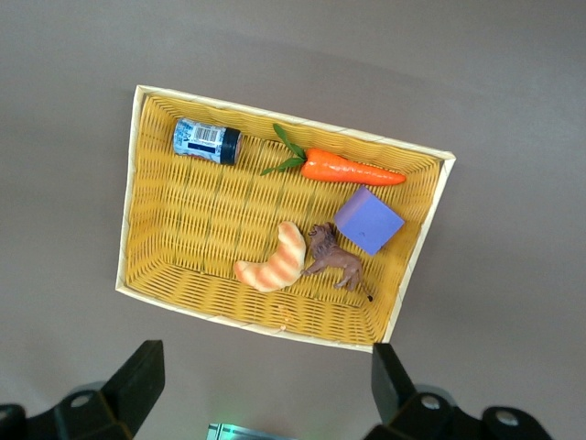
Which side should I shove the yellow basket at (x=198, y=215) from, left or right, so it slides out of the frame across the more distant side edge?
Left
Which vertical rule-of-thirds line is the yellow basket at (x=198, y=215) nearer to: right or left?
Left
